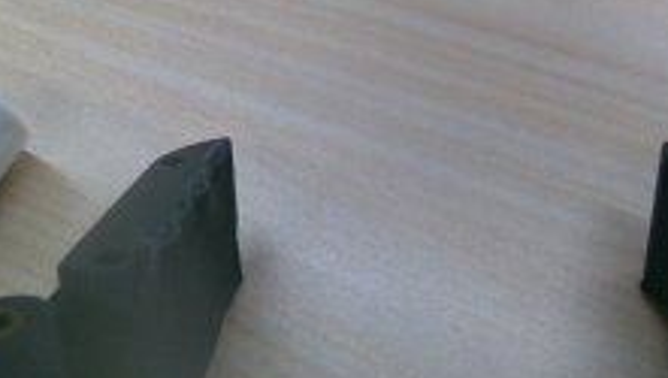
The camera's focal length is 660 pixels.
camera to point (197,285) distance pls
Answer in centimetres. 7.4 centimetres
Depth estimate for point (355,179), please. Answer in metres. 0.116 metres
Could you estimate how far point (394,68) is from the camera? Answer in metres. 0.127 metres
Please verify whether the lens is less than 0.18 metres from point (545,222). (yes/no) yes
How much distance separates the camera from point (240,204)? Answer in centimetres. 11.6 centimetres
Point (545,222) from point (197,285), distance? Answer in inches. 2.5 inches
